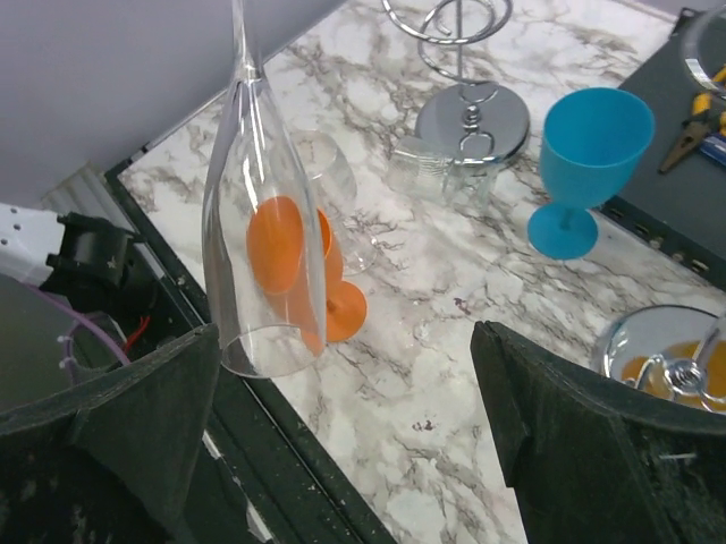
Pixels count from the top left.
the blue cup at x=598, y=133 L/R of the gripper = right
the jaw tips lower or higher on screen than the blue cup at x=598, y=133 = lower
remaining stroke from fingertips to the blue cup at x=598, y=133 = 27.4 cm
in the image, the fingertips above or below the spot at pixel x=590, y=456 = above
